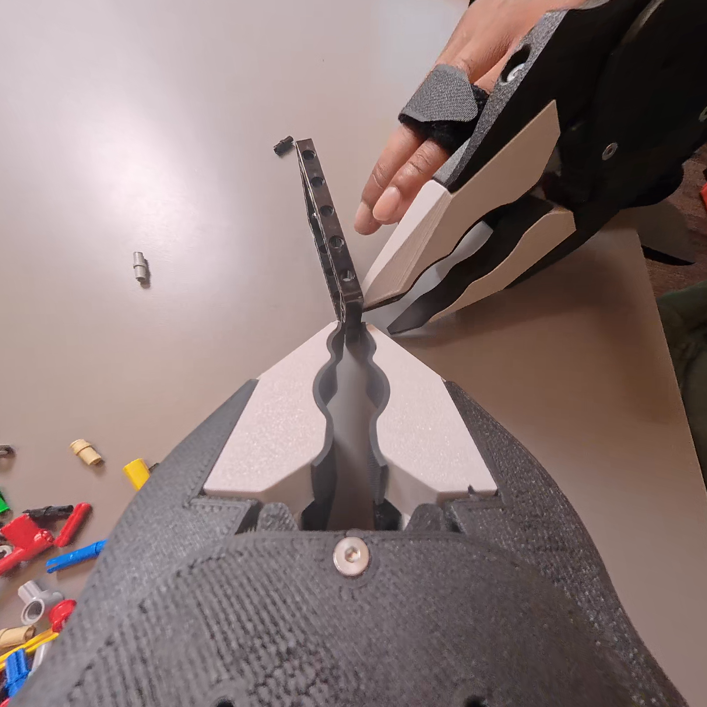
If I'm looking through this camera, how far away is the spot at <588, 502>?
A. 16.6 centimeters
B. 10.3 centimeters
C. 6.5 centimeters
A
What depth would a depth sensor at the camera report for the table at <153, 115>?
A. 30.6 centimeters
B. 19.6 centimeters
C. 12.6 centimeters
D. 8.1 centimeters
B
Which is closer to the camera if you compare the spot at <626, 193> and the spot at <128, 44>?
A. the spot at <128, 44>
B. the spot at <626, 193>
B
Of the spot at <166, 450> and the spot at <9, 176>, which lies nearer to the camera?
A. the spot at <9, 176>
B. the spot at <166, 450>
B
